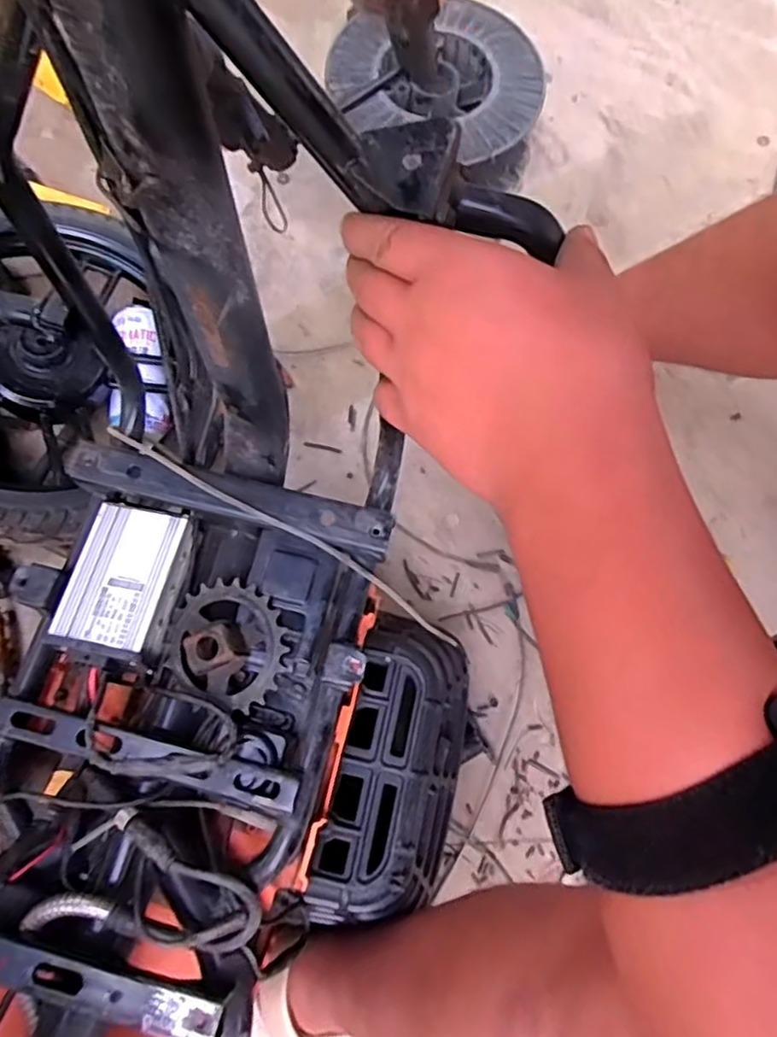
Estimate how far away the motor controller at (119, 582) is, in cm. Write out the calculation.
Edges: (147, 509), (98, 656)
Physical size ≈ 10.4 cm
Size in the image = √((147 - 98)² + (656 - 509)²) = 155 px
Focal length ≈ 670 px
Depth = focal length × physical size / size in the image = 670 × 10.4 / 155 = 45.0 cm
